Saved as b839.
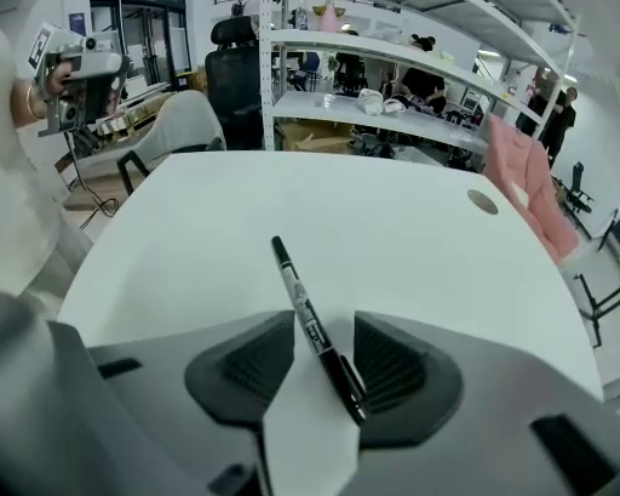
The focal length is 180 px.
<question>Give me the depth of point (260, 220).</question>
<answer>17.7 cm</answer>
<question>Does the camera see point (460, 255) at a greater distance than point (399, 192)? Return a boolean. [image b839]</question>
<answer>false</answer>
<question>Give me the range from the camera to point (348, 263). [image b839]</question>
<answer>14.8 cm</answer>
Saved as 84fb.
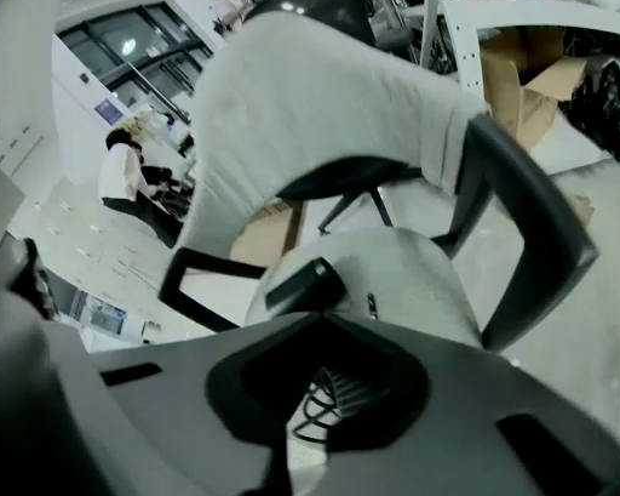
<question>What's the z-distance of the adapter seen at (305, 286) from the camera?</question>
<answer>27.8 cm</answer>
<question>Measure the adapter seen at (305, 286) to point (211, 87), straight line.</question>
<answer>37.3 cm</answer>
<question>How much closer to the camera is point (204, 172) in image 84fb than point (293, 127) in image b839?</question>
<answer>66.1 cm</answer>
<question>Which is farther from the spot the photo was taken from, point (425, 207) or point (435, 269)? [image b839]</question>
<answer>point (425, 207)</answer>
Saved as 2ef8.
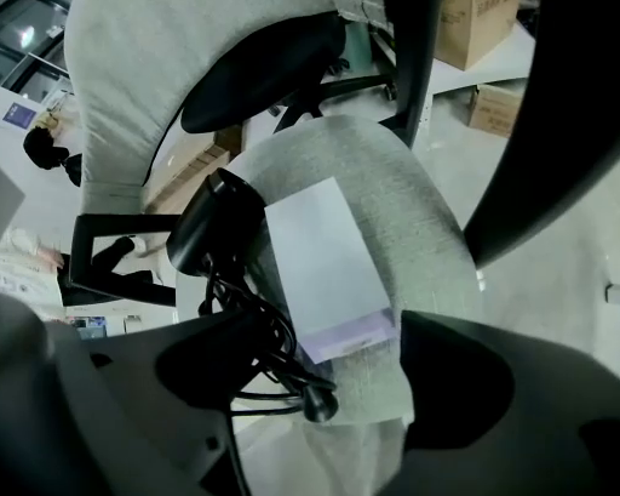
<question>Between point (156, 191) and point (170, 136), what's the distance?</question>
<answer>44.1 cm</answer>
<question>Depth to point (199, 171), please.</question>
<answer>100.0 cm</answer>
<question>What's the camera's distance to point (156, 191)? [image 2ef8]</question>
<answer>117.6 cm</answer>
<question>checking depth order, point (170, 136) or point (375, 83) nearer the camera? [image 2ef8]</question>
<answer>point (375, 83)</answer>
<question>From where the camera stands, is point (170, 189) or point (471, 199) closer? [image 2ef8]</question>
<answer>point (471, 199)</answer>
